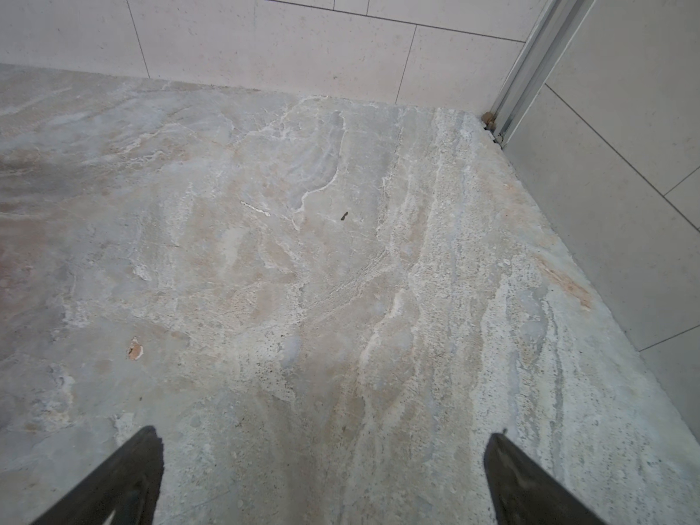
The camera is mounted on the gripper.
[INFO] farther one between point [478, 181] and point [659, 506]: point [478, 181]
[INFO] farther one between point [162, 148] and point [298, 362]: point [162, 148]
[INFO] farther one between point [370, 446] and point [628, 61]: point [628, 61]
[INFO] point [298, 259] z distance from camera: 0.212 m
